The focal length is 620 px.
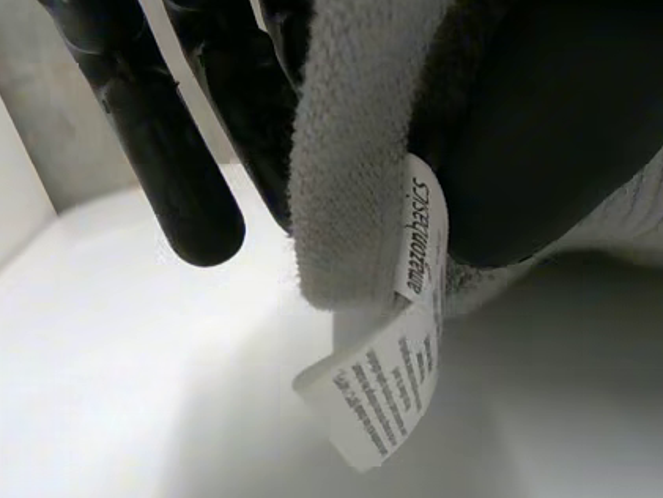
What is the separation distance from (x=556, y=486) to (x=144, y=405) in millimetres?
179

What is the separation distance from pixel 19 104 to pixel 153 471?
0.547m

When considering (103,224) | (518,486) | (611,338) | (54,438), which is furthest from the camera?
(103,224)

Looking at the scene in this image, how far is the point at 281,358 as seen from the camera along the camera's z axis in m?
0.276

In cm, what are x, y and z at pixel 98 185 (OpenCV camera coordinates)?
(-25.2, -6.9, 69.2)

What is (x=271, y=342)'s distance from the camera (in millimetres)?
292

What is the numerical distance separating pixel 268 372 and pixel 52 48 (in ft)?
1.681

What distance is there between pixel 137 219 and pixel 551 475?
0.468 m

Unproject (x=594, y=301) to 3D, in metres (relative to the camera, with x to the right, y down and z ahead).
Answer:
(0.107, 0.022, 0.244)

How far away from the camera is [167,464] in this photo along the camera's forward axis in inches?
9.07

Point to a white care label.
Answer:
[385, 388]

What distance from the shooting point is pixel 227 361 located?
287 mm

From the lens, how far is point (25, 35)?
0.631 meters

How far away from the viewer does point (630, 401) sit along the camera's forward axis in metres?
0.188

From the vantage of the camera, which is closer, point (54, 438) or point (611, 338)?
point (611, 338)

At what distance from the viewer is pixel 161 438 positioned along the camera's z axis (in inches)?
9.70

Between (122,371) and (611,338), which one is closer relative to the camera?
(611,338)

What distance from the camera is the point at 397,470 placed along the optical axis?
0.630 ft
